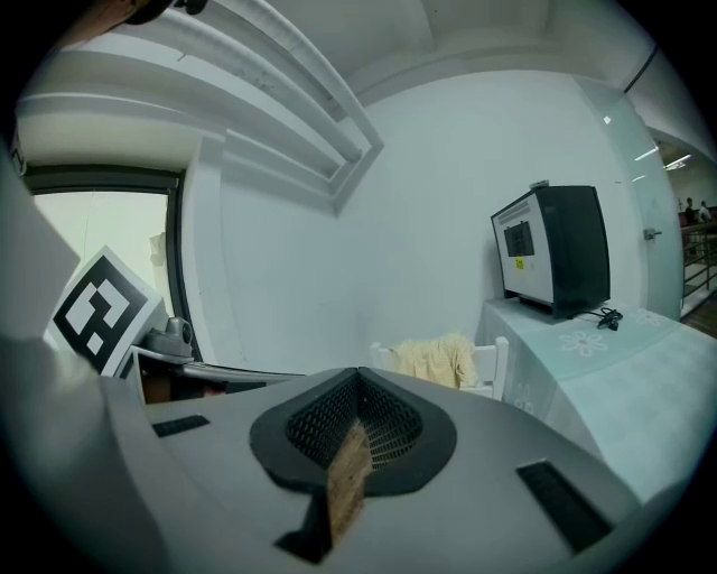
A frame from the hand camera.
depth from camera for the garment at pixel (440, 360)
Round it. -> Roughly 35 cm.
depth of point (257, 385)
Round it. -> That's 8 cm.
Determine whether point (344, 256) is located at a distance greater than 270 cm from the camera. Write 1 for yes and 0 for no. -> 0
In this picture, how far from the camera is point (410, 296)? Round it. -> The camera is 114 cm from point (410, 296).
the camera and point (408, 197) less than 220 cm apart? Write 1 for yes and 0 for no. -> 1
